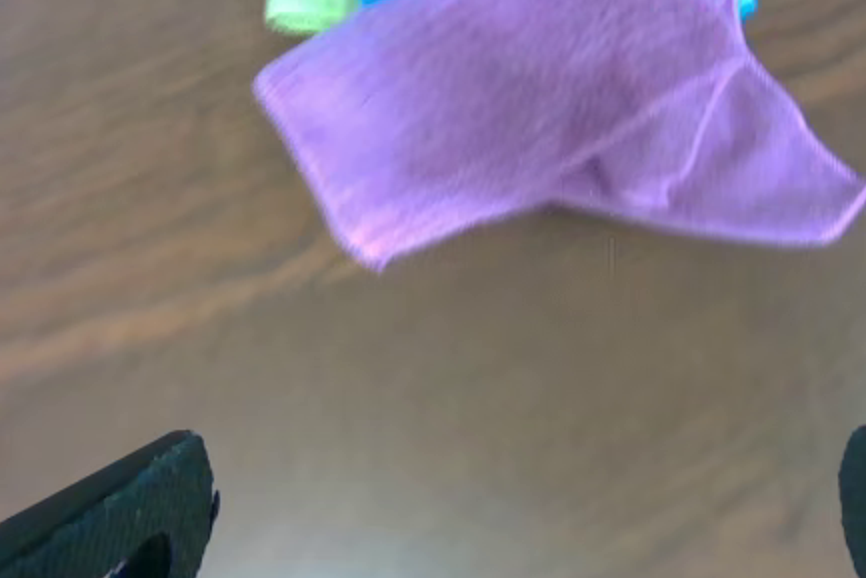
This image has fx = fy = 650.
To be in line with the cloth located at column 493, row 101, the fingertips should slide 11 millimetres left.
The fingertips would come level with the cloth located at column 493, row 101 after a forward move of 199 millimetres.
